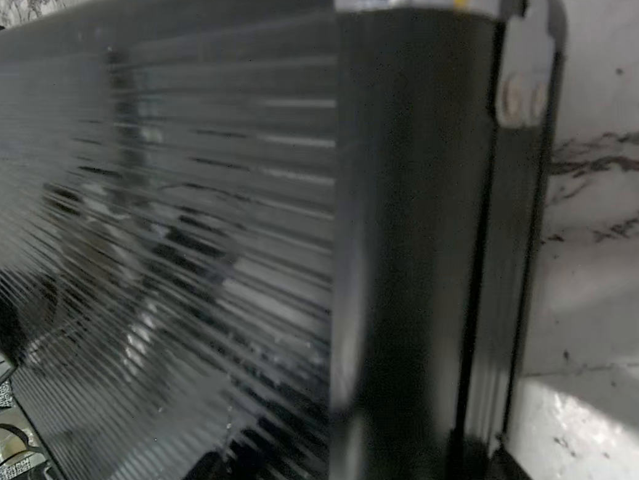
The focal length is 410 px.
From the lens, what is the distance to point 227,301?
0.303 feet

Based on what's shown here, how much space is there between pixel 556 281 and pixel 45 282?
0.200 m

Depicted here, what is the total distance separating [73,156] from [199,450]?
0.095 metres

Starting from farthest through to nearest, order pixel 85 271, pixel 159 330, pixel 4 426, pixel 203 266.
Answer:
pixel 4 426 > pixel 85 271 > pixel 159 330 > pixel 203 266

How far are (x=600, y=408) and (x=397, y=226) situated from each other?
0.079 meters

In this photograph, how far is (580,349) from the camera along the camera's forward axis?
95 mm

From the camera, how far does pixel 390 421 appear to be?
0.063 meters

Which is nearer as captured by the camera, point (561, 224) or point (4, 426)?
point (561, 224)

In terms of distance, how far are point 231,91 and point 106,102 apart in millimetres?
58

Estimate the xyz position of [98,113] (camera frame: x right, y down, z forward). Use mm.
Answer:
(-61, -33, 124)

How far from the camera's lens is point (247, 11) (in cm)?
7.3

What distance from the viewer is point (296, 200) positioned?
72mm

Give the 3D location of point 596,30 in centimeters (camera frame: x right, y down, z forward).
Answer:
(5.9, -4.1, 8.2)

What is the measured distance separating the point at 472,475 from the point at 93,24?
13.7cm

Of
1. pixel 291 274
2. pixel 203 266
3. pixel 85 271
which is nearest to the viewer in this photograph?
pixel 291 274

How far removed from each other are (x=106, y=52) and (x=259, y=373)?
0.283 ft

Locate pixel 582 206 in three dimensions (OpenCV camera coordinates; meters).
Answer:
(0.061, -0.007, 0.089)

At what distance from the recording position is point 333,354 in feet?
0.226

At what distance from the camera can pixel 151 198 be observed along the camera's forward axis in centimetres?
11.0

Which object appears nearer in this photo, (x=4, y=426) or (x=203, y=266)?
(x=203, y=266)

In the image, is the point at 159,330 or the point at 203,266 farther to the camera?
the point at 159,330

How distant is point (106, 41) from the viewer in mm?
112

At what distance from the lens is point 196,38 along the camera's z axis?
0.085 metres
